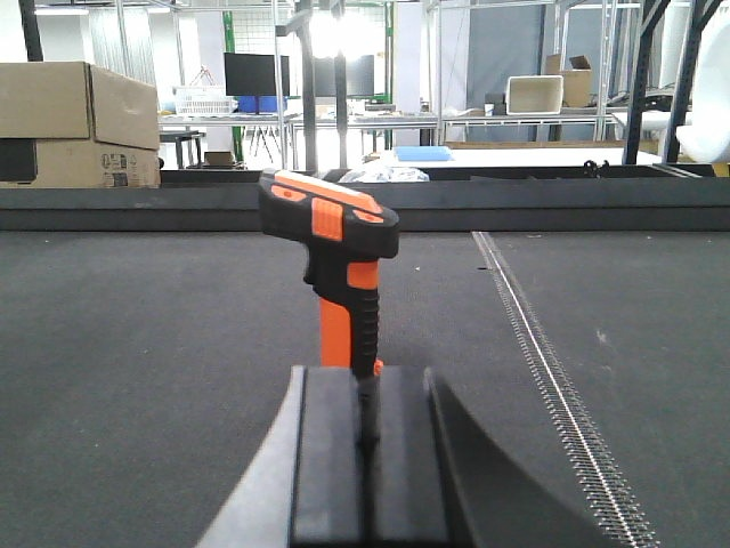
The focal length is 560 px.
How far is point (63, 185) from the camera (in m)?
1.034
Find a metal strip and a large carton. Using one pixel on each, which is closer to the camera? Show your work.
Metal strip: at (617, 510), depth ≈ 33.0 cm
Large carton: at (76, 120), depth ≈ 100.3 cm
Depths: 33.0 < 100.3
Answer: metal strip
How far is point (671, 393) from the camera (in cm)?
45.3
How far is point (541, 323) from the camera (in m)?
0.591
